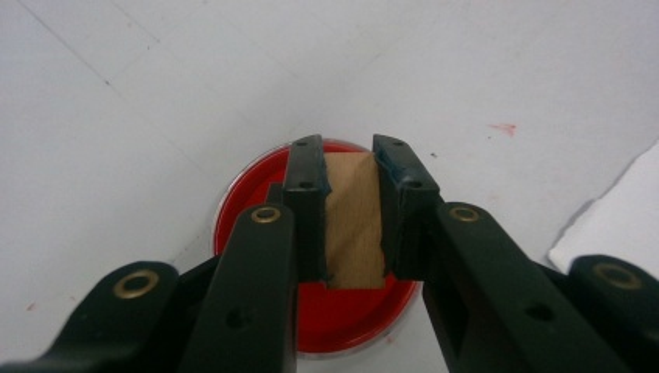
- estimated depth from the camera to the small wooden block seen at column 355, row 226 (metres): 0.095
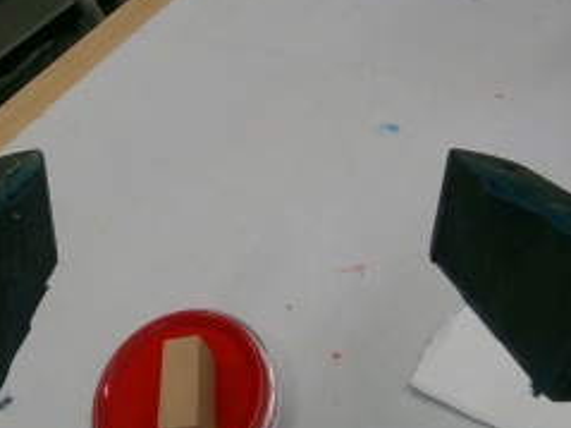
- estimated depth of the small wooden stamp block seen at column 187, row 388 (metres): 0.184
